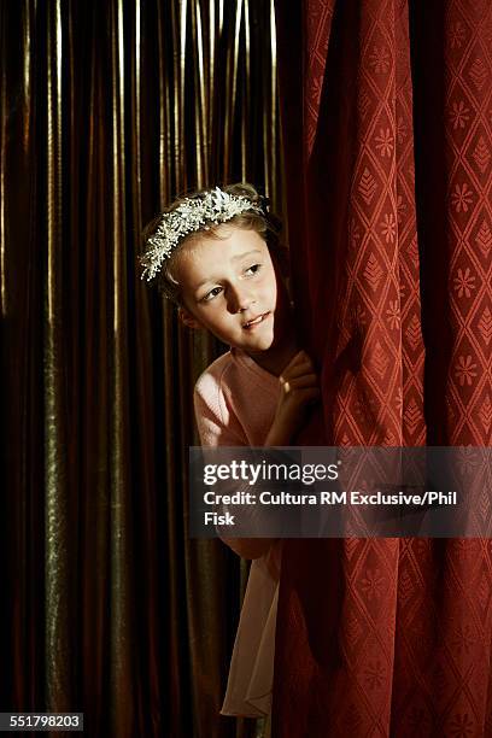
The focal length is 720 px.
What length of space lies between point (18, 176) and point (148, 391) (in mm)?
639

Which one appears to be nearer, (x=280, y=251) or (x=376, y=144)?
(x=376, y=144)

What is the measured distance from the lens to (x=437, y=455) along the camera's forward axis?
708mm

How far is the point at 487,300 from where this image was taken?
0.68 metres

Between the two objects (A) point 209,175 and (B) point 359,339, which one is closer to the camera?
(B) point 359,339

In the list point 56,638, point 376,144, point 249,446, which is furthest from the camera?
point 56,638

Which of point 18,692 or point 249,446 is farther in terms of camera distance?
point 18,692

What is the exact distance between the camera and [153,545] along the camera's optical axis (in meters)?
1.82

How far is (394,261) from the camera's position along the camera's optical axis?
69 cm

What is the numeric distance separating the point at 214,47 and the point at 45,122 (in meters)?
0.47

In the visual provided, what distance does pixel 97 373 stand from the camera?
6.04 feet

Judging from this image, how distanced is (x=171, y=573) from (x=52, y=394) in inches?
21.4

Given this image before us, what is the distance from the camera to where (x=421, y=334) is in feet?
2.42

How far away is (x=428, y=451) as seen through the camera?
716 mm

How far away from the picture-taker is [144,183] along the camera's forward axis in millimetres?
1833

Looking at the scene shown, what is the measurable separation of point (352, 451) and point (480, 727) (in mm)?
286

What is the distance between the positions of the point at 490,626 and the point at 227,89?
149 cm

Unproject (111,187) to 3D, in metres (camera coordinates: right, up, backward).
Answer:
(-0.34, 0.46, -1.83)

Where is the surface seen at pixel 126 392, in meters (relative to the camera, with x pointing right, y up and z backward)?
(-0.30, -0.06, -1.82)

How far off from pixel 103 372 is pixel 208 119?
691 mm

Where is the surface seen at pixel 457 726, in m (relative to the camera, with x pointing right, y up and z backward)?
(0.20, -0.34, -0.67)

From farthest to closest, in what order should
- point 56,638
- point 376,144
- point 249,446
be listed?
point 56,638 > point 249,446 > point 376,144

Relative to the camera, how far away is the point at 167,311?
184 centimetres
